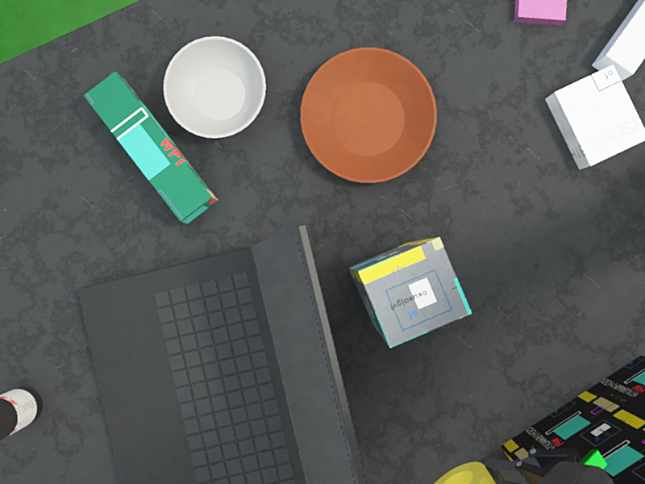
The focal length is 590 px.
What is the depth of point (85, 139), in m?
0.714
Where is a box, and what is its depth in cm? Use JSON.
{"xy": [596, 117], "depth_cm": 68.3}
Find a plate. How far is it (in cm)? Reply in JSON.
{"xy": [368, 114], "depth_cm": 71.1}
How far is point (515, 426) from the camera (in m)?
0.705
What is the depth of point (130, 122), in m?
0.676
